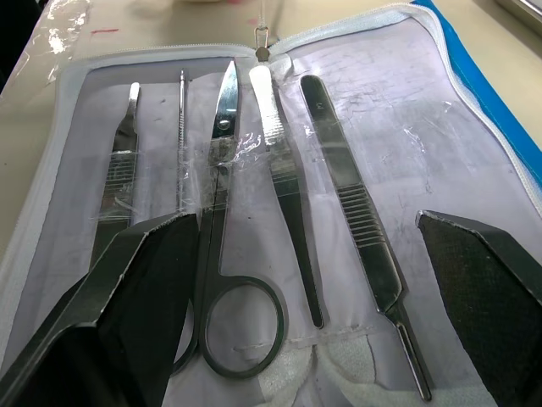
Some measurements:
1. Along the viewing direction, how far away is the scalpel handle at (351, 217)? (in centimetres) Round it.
11 cm.
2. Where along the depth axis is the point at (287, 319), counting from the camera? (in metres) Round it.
0.09 m.
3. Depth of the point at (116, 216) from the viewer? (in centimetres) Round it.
11 cm.
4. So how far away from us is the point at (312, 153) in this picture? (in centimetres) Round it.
12 cm.
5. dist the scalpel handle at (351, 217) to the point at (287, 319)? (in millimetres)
37 mm.
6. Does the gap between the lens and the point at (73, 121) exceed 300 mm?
No.
